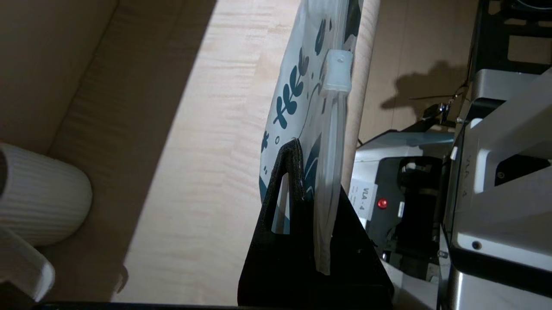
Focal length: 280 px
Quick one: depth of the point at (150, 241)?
29.3cm

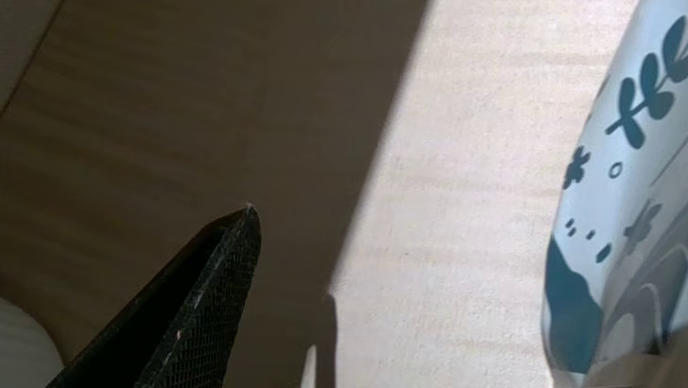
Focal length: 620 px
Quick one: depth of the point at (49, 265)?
21.8cm

